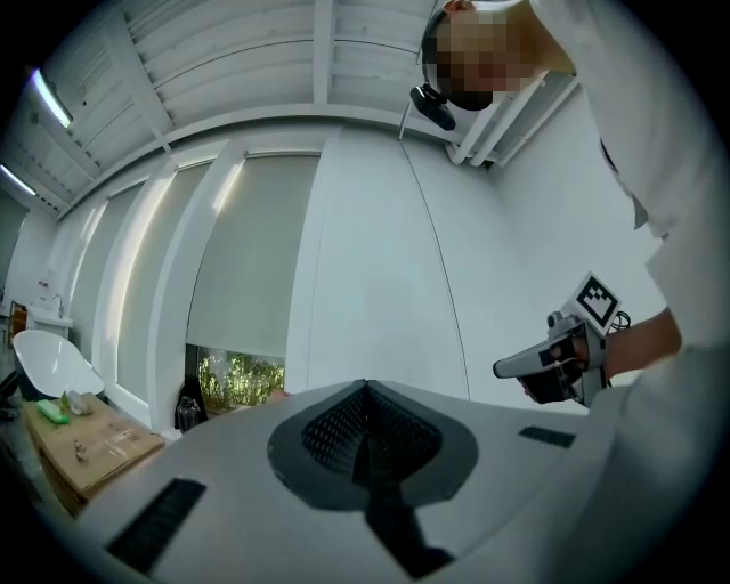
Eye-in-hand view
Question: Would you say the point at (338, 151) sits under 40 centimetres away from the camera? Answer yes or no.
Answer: No.

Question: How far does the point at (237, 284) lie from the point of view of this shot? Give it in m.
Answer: 0.957 metres.

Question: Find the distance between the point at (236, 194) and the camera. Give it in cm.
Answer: 111.2 centimetres.

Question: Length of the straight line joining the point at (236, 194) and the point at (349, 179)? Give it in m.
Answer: 0.960 metres.

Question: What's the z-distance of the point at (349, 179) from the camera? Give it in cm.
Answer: 99.8 centimetres.

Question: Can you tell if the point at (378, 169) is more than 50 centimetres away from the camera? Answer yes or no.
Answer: Yes.

